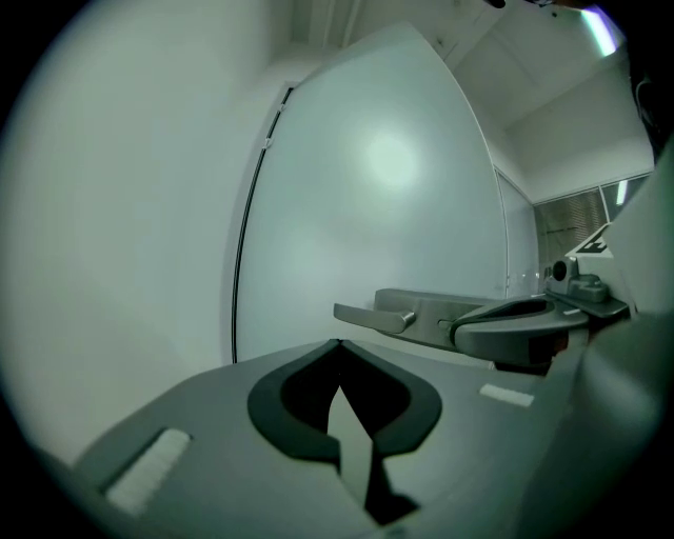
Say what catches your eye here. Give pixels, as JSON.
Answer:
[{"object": "door", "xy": [390, 210]}, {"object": "handle", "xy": [412, 315]}]

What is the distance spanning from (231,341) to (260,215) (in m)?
0.634

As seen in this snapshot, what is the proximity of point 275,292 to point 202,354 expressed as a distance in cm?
49.1

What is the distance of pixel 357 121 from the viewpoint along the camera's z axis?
66.0 cm

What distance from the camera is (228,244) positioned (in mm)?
642

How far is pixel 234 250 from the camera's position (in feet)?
2.154

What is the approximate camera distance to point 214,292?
61.1 centimetres

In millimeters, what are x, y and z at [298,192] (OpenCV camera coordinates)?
(-187, -362, 700)

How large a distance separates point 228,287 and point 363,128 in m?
1.026

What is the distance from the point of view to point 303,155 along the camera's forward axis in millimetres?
707

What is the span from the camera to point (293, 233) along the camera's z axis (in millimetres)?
690

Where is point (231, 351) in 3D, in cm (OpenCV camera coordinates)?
(-52.3, 40.6, 64.1)

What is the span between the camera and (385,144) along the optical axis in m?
0.630

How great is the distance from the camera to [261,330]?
0.673 meters

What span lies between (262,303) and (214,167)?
0.704 metres
